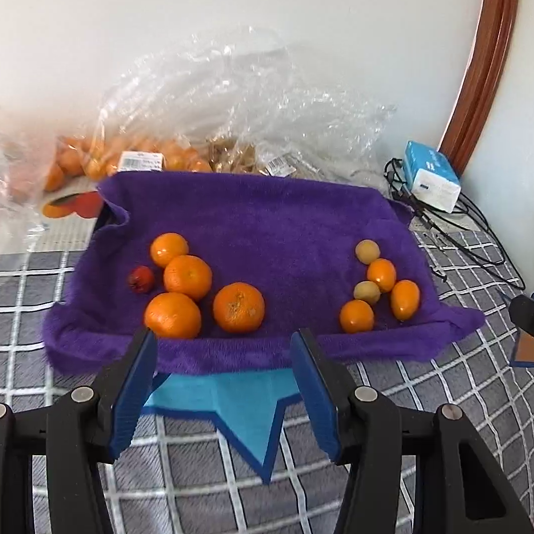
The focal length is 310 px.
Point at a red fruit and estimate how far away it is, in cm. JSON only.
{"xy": [141, 278], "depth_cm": 24.8}
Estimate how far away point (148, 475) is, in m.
0.161
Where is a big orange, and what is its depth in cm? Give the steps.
Location: (188, 275)
Opposite edges: (165, 268), (210, 283)
Span in pixels = sqrt((210 - 165)^2 + (283 - 268)^2) = 47 px
True span: about 3.9 cm
Distance = focal length * true span / span in pixels = 310 * 3.9 / 47 = 25.7 cm
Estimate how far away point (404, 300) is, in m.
0.256
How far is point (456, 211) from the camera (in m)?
0.449
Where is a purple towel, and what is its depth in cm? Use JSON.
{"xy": [285, 237], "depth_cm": 32.5}
